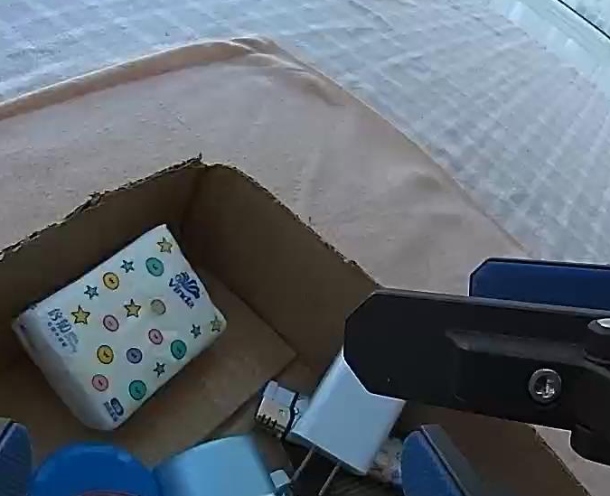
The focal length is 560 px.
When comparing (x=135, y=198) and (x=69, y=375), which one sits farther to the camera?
(x=135, y=198)

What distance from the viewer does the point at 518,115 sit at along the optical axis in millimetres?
625

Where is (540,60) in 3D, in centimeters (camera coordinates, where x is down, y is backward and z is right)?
(-31.7, -85.3, 41.0)

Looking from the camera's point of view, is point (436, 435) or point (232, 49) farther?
point (232, 49)

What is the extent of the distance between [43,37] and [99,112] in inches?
4.64

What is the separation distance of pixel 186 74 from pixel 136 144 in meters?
0.102

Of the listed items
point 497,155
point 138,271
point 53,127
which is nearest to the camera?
point 138,271

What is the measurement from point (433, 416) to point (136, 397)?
0.436 feet

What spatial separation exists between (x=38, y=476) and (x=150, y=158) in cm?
21.4

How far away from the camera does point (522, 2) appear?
116.6 cm

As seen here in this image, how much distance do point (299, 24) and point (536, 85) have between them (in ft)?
1.258

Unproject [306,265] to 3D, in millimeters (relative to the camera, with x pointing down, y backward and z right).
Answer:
(8, -251, 1)

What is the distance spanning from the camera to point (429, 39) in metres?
0.683

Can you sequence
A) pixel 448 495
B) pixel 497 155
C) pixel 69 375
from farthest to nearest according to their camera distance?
pixel 497 155, pixel 69 375, pixel 448 495

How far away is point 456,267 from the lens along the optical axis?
37.5 cm

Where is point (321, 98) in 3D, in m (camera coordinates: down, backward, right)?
(-0.124, -0.453, 0.016)

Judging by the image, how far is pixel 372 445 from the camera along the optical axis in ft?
0.699

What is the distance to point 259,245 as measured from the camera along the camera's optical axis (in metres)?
0.260

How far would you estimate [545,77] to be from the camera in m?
0.794

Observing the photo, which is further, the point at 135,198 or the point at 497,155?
the point at 497,155

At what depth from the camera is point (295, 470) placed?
0.755 ft

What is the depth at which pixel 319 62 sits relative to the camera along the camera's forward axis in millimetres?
512

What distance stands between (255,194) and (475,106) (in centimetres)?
42.0
